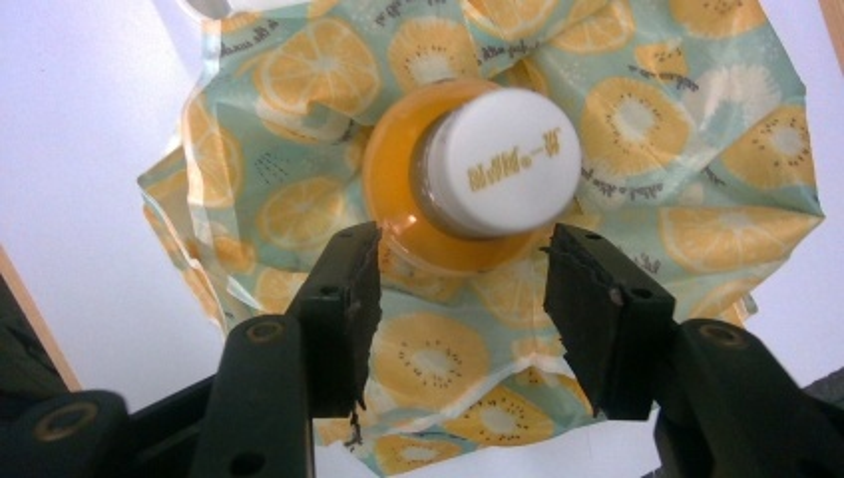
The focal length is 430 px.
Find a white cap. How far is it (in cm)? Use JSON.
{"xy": [502, 150], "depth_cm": 8.8}
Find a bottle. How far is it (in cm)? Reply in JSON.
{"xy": [472, 154], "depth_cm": 8.8}
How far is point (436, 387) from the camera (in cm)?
18.5
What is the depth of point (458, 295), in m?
0.18
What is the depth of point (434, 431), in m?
0.21
